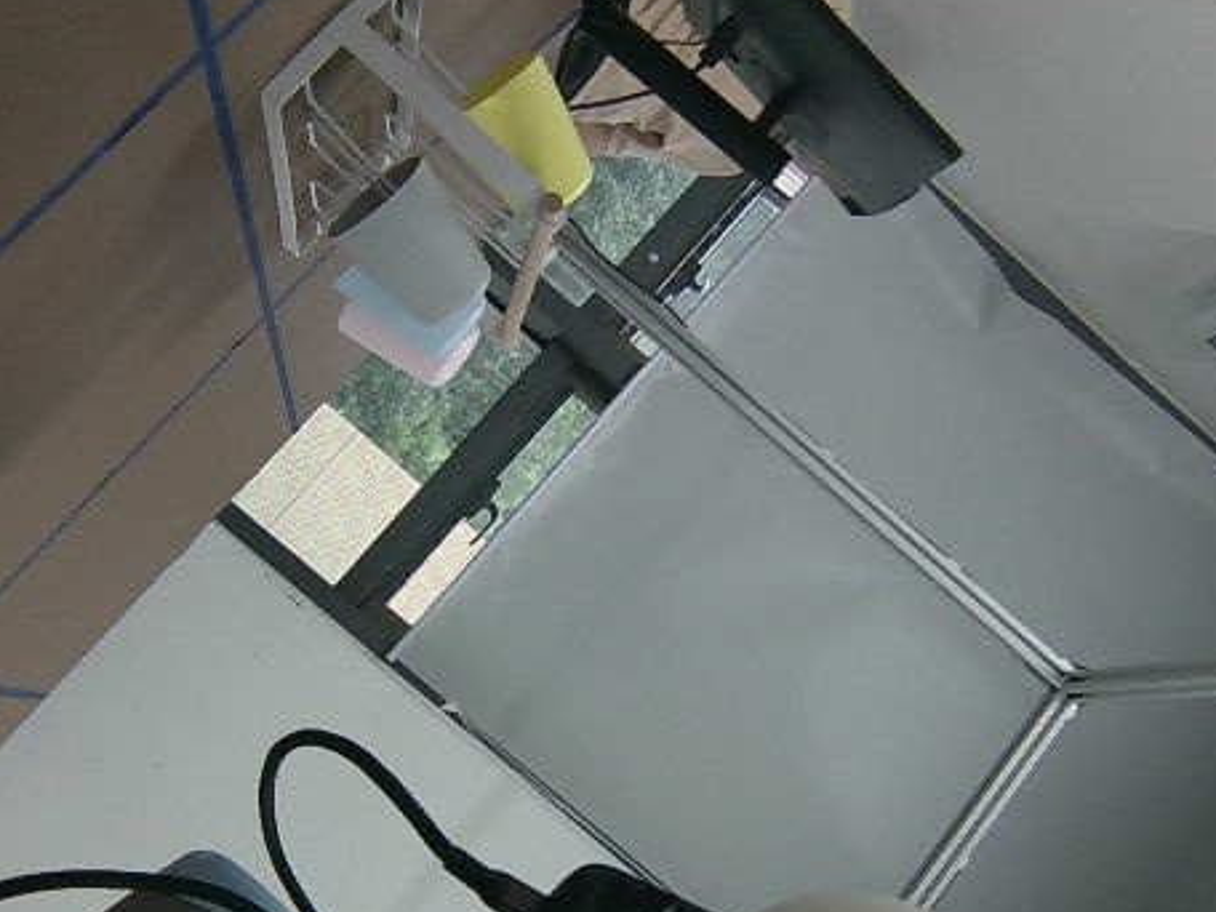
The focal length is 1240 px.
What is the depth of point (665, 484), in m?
2.834
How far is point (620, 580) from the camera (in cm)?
279.0
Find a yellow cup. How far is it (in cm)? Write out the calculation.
Location: (521, 110)
Opposite edges: (493, 75), (591, 173)
Size in pixels = sqrt((591 - 493)^2 + (173 - 75)^2) = 139 px
Physical size ≈ 8.6 cm
Depth = focal length * physical size / size in pixels = 1240 * 8.6 / 139 = 76.7 cm
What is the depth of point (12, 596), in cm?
98.8
